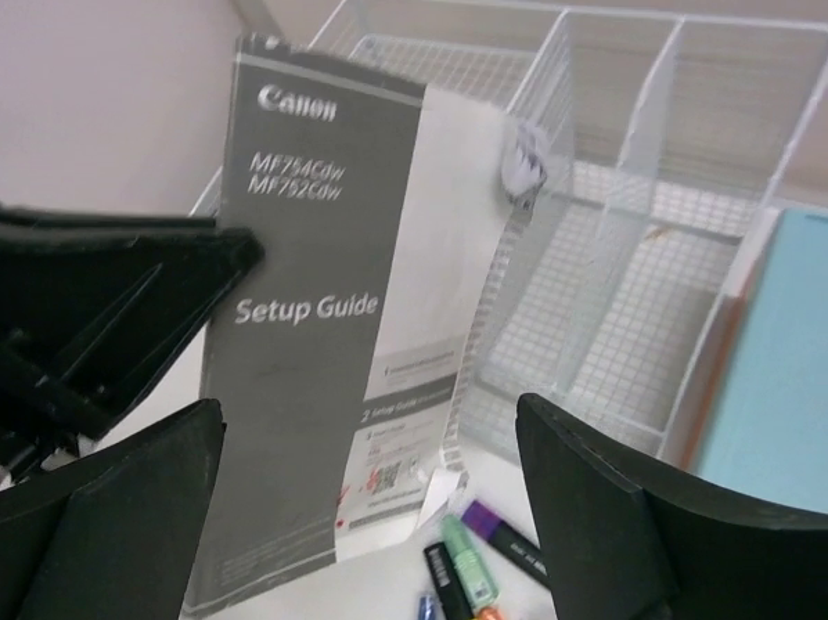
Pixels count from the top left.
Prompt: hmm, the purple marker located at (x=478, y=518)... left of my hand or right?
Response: Right

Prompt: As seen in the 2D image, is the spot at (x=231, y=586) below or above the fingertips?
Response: Below

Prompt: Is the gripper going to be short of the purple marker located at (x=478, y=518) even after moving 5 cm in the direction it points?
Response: Yes

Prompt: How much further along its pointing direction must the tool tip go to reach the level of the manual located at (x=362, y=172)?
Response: ~4.4 in

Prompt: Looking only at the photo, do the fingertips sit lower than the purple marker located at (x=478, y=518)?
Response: No

